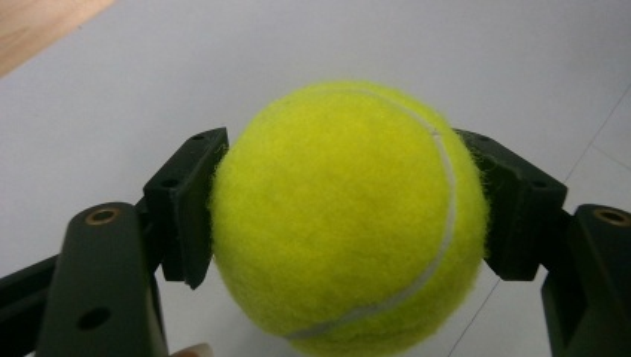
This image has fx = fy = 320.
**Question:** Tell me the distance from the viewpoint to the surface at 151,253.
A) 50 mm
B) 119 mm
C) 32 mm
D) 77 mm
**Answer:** D) 77 mm

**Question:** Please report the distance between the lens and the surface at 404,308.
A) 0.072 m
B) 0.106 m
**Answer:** A) 0.072 m

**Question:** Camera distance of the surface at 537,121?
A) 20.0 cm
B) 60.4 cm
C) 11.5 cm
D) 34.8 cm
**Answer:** A) 20.0 cm

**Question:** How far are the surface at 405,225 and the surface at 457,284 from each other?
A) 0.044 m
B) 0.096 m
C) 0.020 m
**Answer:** C) 0.020 m

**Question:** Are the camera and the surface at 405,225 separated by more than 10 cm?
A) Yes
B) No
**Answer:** B) No

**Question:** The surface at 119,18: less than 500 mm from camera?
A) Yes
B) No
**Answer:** A) Yes

